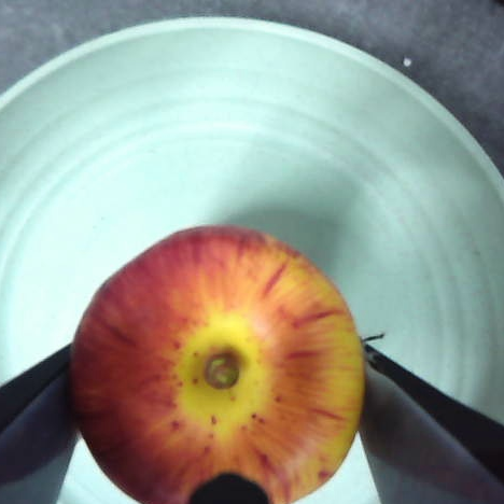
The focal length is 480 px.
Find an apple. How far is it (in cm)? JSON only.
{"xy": [217, 363], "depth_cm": 9.7}
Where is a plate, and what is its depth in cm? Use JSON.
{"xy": [162, 128], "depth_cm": 16.7}
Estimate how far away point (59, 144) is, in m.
0.162
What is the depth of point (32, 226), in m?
0.168
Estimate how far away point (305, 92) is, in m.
0.154
